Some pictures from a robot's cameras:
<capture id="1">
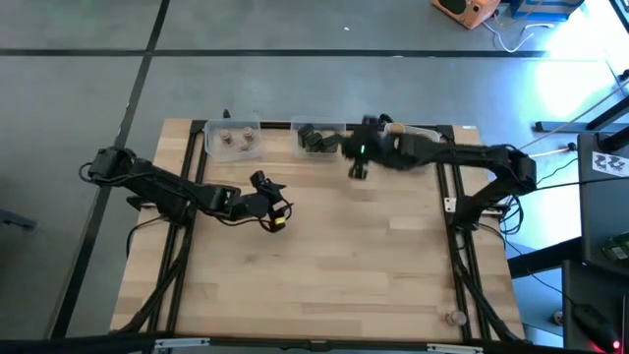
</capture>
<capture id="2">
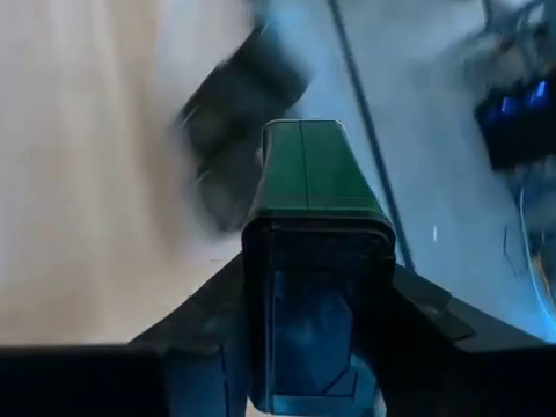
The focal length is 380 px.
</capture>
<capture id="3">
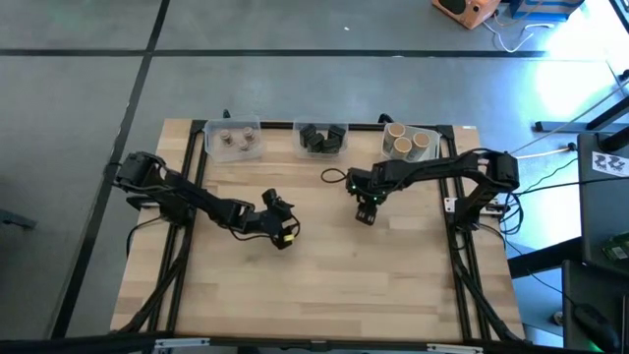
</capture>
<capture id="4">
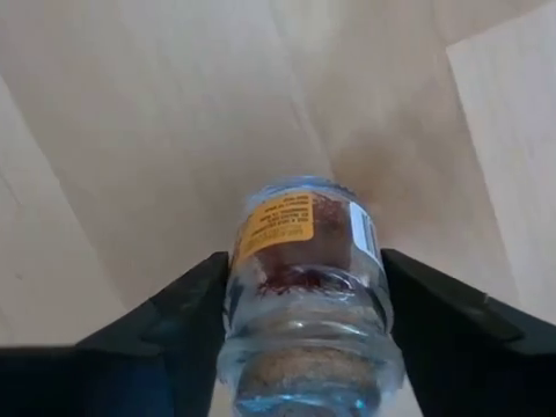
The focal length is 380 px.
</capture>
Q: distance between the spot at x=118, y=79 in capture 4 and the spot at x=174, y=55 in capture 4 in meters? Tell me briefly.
I'd say 0.020 m.
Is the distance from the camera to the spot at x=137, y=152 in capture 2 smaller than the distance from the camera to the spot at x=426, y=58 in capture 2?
Yes
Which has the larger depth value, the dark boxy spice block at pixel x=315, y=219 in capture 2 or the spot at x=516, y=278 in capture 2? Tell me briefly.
Looks like the spot at x=516, y=278 in capture 2.
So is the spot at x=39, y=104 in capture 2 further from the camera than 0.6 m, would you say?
No
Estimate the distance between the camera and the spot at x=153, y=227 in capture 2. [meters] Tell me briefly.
Looks like 0.271 m.
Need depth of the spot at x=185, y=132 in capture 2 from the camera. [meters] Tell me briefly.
Somewhere near 0.287 m.
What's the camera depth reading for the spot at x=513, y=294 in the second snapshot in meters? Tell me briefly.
It's 2.162 m away.
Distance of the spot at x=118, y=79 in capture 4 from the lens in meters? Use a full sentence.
The camera is 0.121 m from the spot at x=118, y=79 in capture 4.
